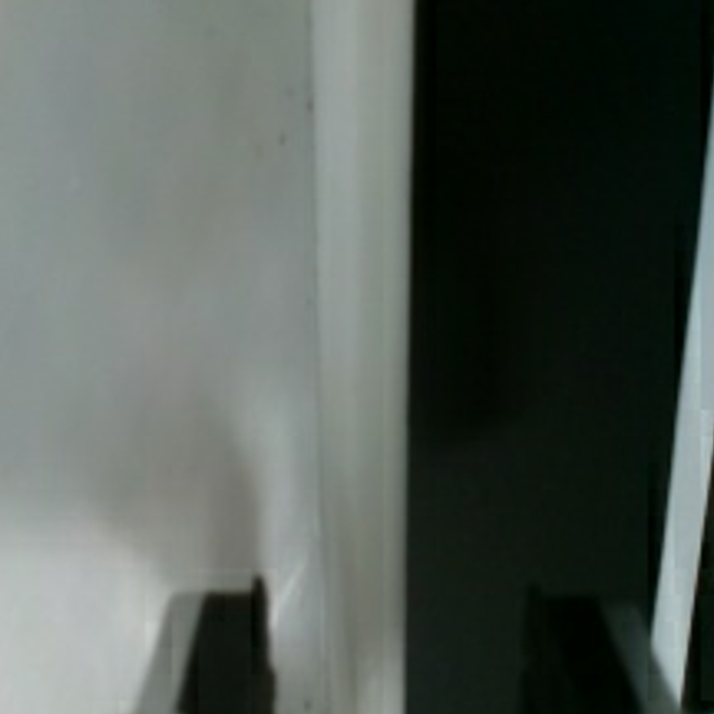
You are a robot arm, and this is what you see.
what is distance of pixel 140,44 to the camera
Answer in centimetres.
The camera is 7.2 centimetres from pixel 140,44.
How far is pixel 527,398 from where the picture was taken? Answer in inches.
That's 4.0 inches.
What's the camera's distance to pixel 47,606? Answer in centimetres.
8.4 centimetres from the camera.
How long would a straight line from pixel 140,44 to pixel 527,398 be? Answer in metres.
Around 0.076 metres.
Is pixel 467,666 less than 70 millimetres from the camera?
No.
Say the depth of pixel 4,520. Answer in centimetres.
About 8.0 centimetres.
